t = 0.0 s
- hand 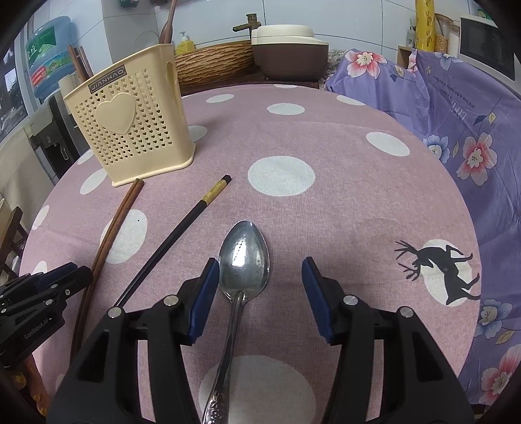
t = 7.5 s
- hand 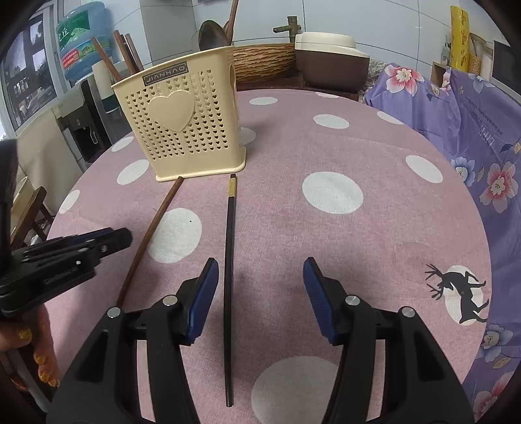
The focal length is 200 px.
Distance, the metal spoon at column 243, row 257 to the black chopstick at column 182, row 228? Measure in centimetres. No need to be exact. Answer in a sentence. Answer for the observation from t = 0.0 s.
The real-world distance between the metal spoon at column 243, row 257 and the black chopstick at column 182, row 228 is approximately 7 centimetres.
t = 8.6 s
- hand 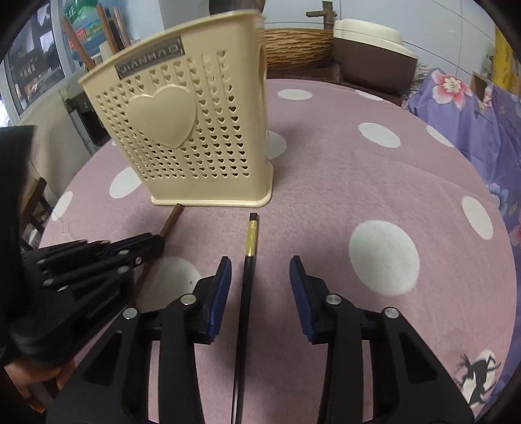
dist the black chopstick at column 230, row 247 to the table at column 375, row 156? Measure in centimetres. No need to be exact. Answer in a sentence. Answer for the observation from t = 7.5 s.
As the crow flies, the black chopstick at column 230, row 247 to the table at column 375, row 156 is 24 centimetres.
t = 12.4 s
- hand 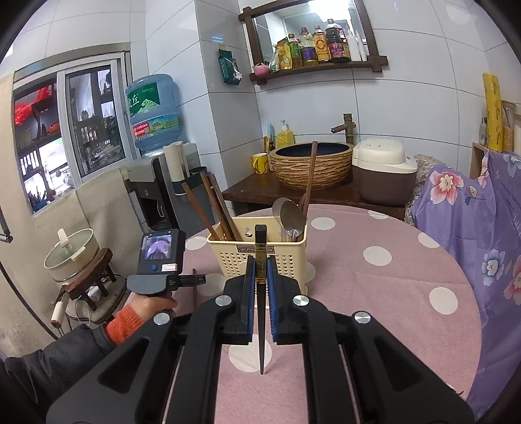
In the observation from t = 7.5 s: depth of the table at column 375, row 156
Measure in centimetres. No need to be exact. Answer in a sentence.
The camera depth at the table at column 375, row 156 is 26 centimetres.
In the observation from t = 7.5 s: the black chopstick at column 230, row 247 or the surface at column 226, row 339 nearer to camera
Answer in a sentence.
The nearer to the camera, of the black chopstick at column 230, row 247 and the surface at column 226, row 339, is the surface at column 226, row 339.
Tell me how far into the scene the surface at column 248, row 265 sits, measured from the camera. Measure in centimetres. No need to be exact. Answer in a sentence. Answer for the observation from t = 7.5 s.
The surface at column 248, row 265 lies at roughly 17 centimetres from the camera.
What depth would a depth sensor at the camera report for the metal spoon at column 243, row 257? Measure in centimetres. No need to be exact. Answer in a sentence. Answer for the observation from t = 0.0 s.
The camera is separated from the metal spoon at column 243, row 257 by 13 centimetres.
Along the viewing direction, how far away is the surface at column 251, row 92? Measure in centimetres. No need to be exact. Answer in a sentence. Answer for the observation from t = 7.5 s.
The surface at column 251, row 92 has a depth from the camera of 52 centimetres.
